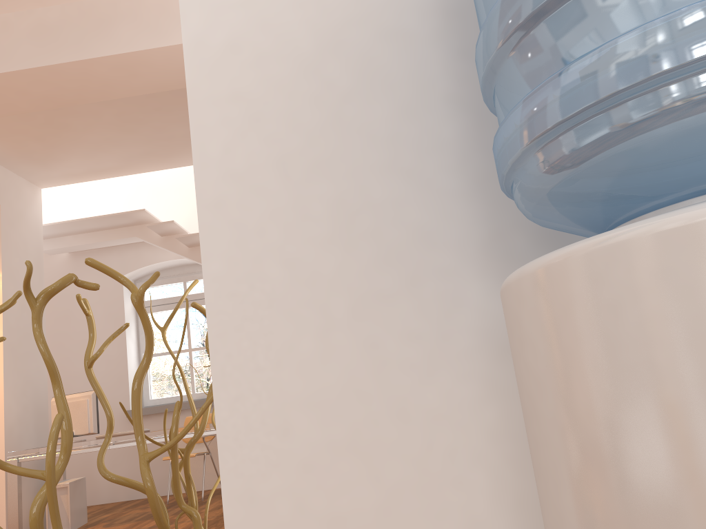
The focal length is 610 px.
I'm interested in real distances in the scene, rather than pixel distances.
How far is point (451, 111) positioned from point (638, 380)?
538mm

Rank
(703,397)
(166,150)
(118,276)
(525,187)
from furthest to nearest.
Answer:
(166,150), (118,276), (525,187), (703,397)

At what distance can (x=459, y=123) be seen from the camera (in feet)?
2.75

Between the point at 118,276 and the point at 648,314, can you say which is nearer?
the point at 648,314

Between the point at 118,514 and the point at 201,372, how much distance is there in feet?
11.4

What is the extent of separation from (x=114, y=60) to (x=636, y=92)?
12.7 feet

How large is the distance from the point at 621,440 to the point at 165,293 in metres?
9.73

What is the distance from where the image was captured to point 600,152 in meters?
0.45

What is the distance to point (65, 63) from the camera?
3.69 m

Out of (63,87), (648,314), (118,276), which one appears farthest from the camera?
(63,87)

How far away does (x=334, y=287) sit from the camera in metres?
0.80

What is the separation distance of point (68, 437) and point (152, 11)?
11.2ft

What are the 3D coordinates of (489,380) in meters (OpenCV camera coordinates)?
(0.17, 0.15, 0.77)

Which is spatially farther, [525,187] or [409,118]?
[409,118]

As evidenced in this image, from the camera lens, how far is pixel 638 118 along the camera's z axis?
1.39 feet

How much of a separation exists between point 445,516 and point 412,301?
0.26 m

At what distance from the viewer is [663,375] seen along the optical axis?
0.37m

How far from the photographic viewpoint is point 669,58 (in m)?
0.40

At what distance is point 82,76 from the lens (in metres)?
3.85

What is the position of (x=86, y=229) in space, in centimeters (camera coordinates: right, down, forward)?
(-297, -39, 682)

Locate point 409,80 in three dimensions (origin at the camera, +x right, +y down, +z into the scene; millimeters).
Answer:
(79, -258, 855)

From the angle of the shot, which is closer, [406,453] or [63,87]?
[406,453]

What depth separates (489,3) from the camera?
56 centimetres
